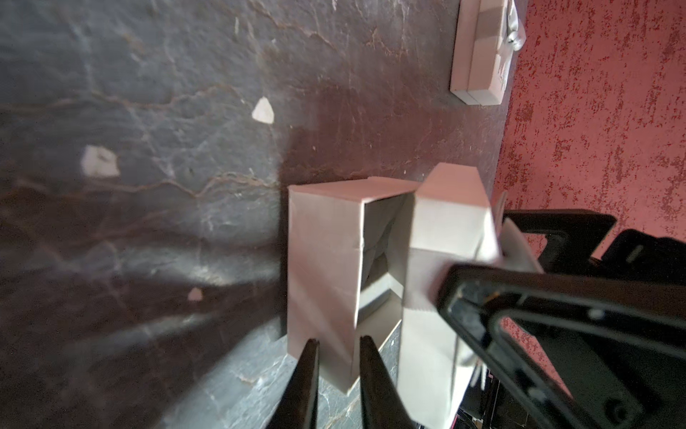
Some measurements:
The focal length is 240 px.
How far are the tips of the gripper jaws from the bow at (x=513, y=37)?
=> Approx. 27.8 centimeters
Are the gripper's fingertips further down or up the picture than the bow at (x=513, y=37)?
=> Down
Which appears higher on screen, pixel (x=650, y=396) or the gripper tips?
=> The gripper tips
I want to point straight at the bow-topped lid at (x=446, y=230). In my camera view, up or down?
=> Up
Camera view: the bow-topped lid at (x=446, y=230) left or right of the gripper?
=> Right
